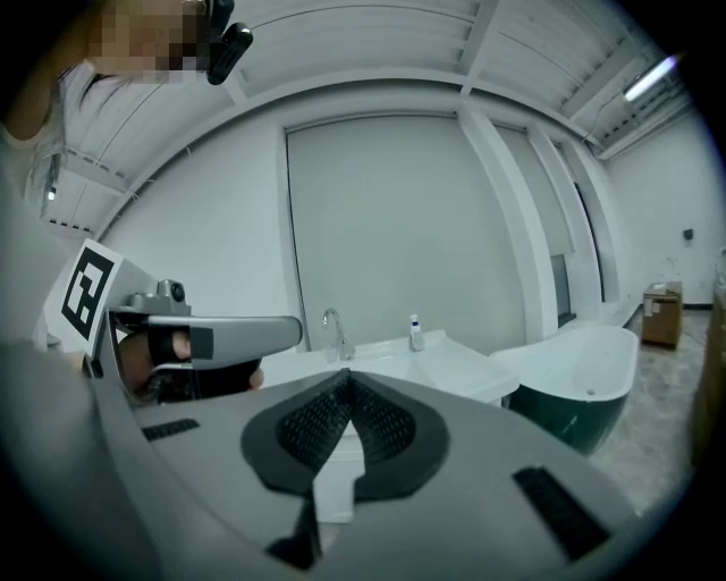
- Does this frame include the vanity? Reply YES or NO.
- YES.
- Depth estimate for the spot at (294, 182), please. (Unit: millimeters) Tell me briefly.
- In camera coordinates, the spot at (294, 182) has a depth of 1012 mm.
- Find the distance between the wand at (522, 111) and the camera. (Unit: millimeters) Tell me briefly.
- I can't see the wand here.
